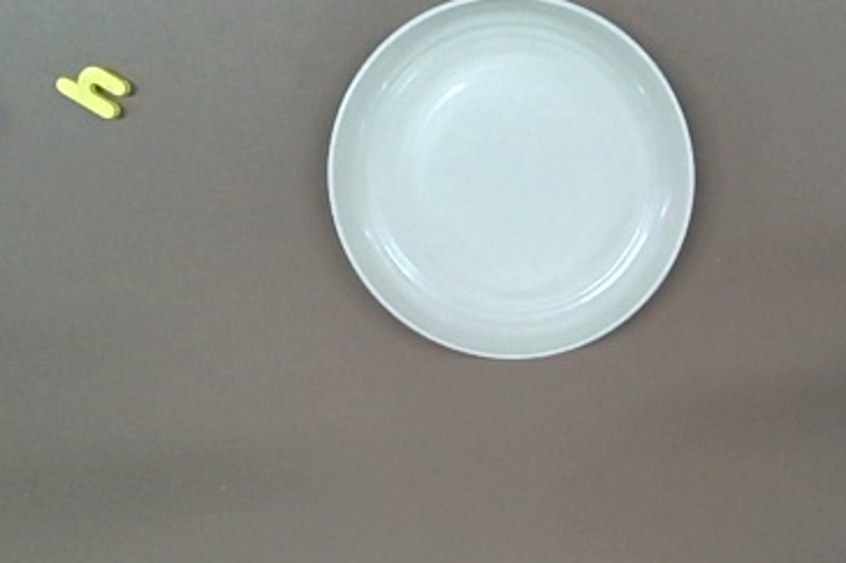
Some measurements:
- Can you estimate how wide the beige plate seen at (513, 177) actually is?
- 20.0cm
